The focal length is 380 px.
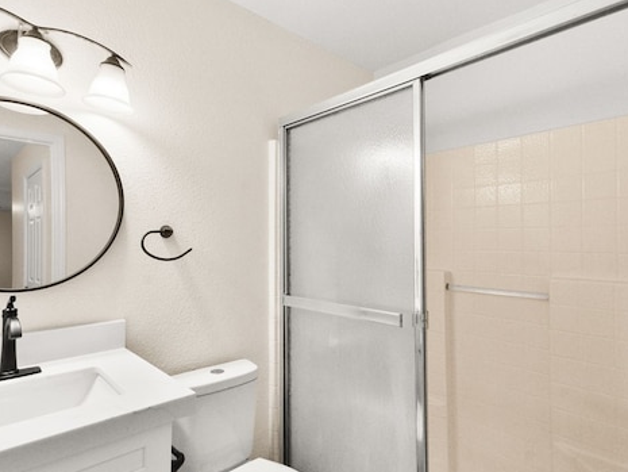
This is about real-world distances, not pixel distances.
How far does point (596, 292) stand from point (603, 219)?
318 millimetres

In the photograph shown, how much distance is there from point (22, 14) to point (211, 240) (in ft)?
3.21

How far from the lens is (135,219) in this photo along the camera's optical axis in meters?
1.38

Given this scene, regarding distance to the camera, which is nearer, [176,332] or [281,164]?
[176,332]

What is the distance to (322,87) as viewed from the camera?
2.13m

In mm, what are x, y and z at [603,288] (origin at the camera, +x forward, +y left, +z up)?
(1718, -1235, -228)

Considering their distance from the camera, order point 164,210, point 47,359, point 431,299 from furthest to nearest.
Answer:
point 431,299
point 164,210
point 47,359

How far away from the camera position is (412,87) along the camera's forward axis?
133 centimetres

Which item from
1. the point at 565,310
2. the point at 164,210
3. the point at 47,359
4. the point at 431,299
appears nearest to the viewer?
the point at 47,359

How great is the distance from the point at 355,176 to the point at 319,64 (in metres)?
0.95

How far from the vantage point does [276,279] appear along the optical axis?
1812 mm

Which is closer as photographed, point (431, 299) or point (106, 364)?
point (106, 364)

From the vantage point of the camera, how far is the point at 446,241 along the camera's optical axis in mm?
2209

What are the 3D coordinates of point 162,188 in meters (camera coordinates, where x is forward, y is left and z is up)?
(1.45, 0.60, 0.19)

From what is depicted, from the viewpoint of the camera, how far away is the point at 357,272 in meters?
1.51

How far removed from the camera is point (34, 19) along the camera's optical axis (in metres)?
1.17

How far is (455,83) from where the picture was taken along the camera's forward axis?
2.21 metres

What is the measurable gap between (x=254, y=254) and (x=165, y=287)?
45 cm

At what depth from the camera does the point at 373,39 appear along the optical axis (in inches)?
81.6

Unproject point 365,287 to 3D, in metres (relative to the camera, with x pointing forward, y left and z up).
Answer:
(1.48, -0.19, -0.20)

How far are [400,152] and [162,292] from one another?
1042 millimetres

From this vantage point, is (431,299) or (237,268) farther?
(431,299)

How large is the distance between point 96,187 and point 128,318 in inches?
19.2
